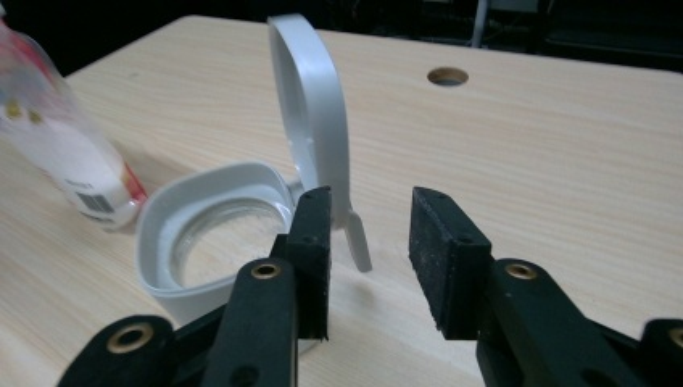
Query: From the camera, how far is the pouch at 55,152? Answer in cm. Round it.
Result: 24 cm
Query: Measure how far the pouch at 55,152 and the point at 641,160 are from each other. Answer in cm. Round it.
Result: 47 cm
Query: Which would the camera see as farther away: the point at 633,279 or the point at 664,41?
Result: the point at 664,41
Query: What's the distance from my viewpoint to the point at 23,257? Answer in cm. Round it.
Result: 30 cm
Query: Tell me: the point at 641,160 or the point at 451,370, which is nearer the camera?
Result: the point at 451,370
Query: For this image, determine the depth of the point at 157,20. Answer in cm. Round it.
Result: 132 cm
